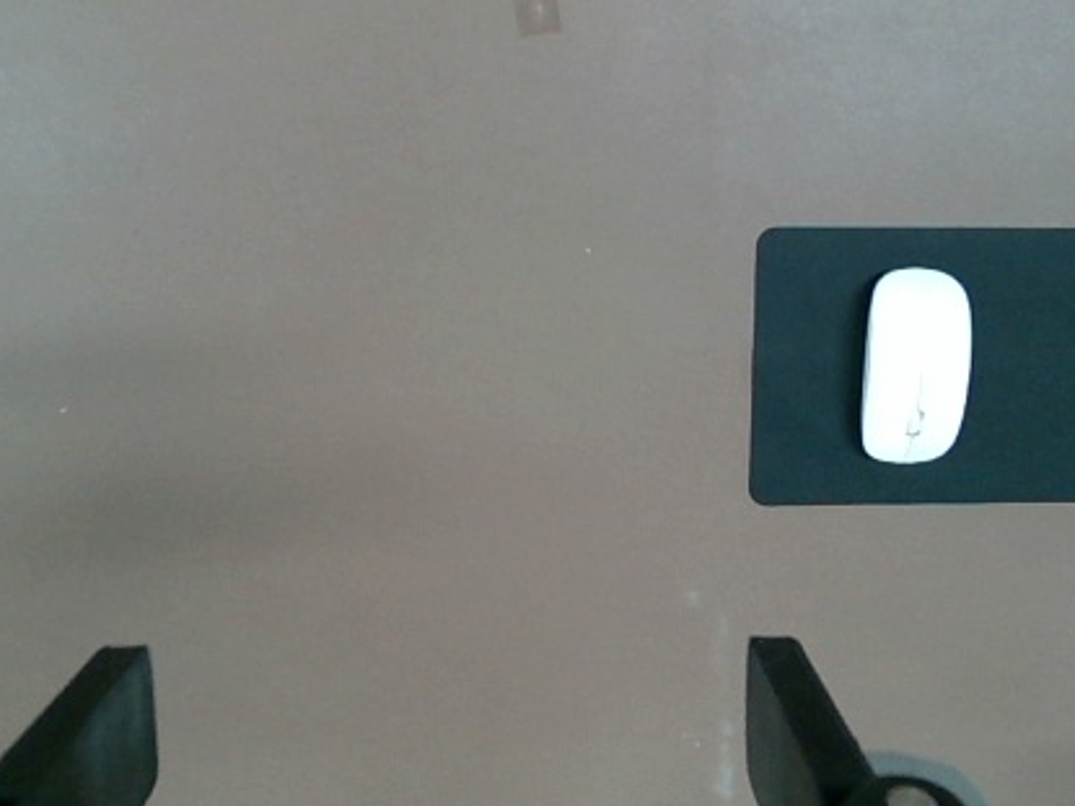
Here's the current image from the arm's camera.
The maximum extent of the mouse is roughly 11.2 cm.
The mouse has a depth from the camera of 56.7 cm.
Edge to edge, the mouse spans 6.1 cm.
